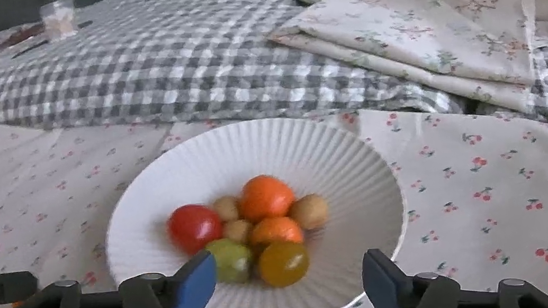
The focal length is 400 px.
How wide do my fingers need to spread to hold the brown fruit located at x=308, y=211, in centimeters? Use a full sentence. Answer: Edge to edge, the brown fruit located at x=308, y=211 spans 2.6 cm.
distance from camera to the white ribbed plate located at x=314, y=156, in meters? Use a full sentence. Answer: From where the picture was taken, the white ribbed plate located at x=314, y=156 is about 0.331 m away.
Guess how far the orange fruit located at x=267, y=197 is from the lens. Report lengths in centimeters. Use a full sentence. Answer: The range from the camera to the orange fruit located at x=267, y=197 is 28.4 cm.
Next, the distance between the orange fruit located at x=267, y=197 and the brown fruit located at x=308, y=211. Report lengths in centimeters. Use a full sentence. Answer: The segment joining the orange fruit located at x=267, y=197 and the brown fruit located at x=308, y=211 has a length of 3.2 cm.
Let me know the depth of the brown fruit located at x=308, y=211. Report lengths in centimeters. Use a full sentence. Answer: From the viewpoint of this photo, the brown fruit located at x=308, y=211 is 27.6 cm away.
